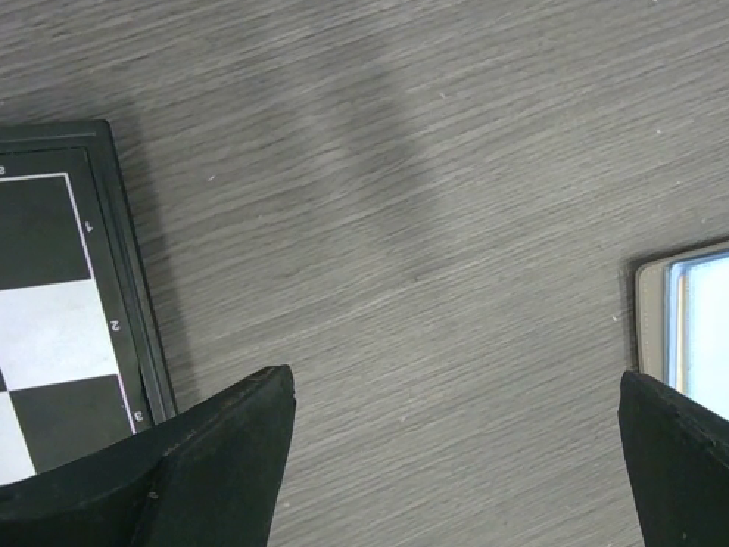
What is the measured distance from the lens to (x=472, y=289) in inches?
10.70

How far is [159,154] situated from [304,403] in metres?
0.113

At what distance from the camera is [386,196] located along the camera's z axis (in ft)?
0.844

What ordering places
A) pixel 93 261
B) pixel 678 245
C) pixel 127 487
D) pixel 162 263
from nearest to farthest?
pixel 127 487
pixel 93 261
pixel 162 263
pixel 678 245

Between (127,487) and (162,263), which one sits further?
(162,263)

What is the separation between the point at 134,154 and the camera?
24.4cm

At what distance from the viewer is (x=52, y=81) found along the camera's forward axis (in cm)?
23.5

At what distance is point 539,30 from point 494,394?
157mm

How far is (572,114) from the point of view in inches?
10.10

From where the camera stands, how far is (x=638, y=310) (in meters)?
0.282

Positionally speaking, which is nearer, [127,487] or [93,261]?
[127,487]

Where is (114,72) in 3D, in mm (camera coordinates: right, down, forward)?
(-84, -68, 236)

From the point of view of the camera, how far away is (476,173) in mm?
259

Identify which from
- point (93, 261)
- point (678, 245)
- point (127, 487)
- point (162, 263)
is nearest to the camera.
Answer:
point (127, 487)

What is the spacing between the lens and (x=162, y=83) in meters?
0.238

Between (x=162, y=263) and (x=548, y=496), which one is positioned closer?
(x=162, y=263)

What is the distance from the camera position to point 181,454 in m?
0.096

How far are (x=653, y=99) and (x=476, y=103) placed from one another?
79 mm

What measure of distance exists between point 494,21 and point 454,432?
0.177 meters

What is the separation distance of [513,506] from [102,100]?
24.8 centimetres

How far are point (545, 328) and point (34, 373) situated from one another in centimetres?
20.0

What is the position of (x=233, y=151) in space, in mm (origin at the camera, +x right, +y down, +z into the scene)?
(-47, -45, 247)

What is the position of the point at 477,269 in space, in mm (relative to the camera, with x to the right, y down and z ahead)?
(49, -2, 269)
